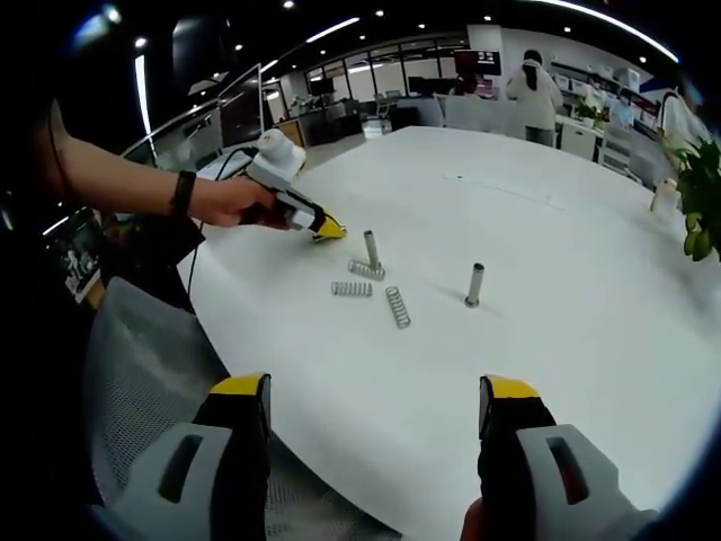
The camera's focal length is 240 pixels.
Operator: please estimate depth for the spot at pixel 341,371
Give it in mm. Roughly is fine. Say it as you would aloud.
Robot: Two hundred twenty-nine millimetres
Operator: please estimate depth for the spot at pixel 291,165
Give it in mm. Roughly is fine. Say it as you would aloud.
Robot: Two hundred eighty-two millimetres
Operator: please estimate depth for the spot at pixel 459,349
Give it in mm. Roughly is fine. Say it as you would aloud.
Robot: Two hundred twenty-two millimetres
Operator: please estimate depth for the spot at pixel 290,308
Give it in mm. Roughly is fine. Say it as you would aloud.
Robot: Three hundred five millimetres
Operator: please estimate depth for the spot at pixel 408,196
Give it in mm. Roughly is fine. Say it as you would aloud.
Robot: Four hundred sixty-six millimetres
Operator: please estimate depth for the spot at pixel 285,375
Give it in mm. Roughly is fine. Say it as you would aloud.
Robot: Two hundred thirty-four millimetres
Operator: Guess how far the spot at pixel 193,333 is from the lens. Give it in mm. Roughly is fine. Say it as you would aloud.
Robot: Three hundred millimetres
Operator: How far would I have to move to get from the spot at pixel 290,308 to the spot at pixel 341,371 in a straight line (mm)? Roughly is fine. Say it as you would aloud.
Robot: One hundred twenty-one millimetres
